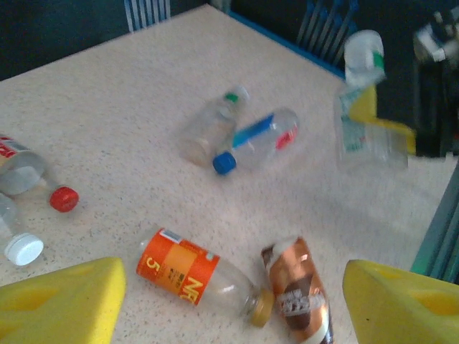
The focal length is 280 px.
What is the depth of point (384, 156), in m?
0.270
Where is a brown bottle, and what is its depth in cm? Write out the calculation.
Location: (298, 289)
Opposite edges: (277, 303), (322, 285)
Size in pixels = sqrt((322 - 277)^2 + (303 - 285)^2) = 48 px
Actual size ≈ 5.2 cm
Depth = focal length * actual size / size in pixels = 280 * 5.2 / 48 = 30.3 cm
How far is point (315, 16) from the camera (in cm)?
63.6
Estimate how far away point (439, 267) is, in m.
0.389
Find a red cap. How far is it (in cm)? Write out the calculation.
Location: (64, 198)
Opposite edges: (58, 211), (69, 187)
Size in pixels = sqrt((69 - 58)^2 + (211 - 187)^2) = 26 px
Actual size ≈ 3.0 cm
Depth = focal length * actual size / size in pixels = 280 * 3.0 / 26 = 32.3 cm
